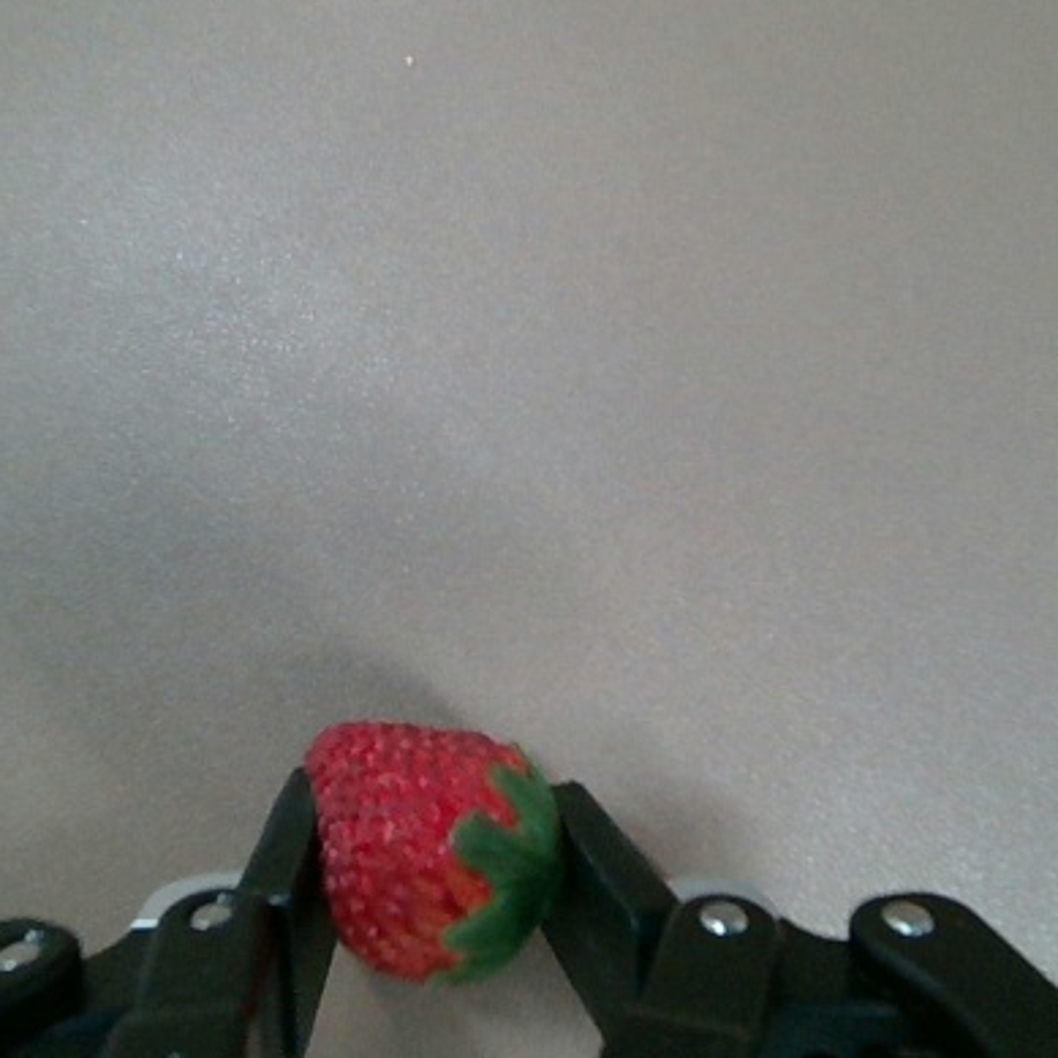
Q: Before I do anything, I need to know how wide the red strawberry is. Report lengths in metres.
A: 0.030
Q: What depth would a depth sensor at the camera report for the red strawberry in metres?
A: 0.129
